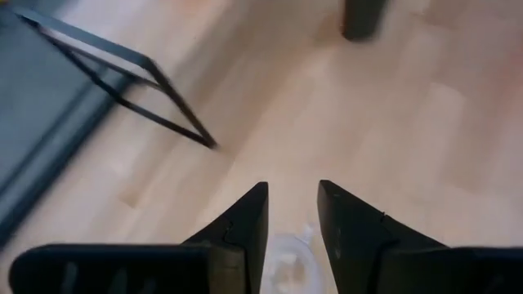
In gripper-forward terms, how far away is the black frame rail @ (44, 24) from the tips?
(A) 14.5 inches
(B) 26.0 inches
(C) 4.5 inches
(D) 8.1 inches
(D) 8.1 inches
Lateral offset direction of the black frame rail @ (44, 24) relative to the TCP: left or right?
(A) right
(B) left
(B) left
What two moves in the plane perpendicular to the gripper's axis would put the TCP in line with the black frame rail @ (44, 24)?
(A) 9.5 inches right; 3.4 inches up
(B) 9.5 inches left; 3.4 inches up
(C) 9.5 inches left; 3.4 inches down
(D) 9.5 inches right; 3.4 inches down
(B) 9.5 inches left; 3.4 inches up
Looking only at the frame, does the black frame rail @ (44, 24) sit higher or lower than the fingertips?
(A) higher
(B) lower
(A) higher
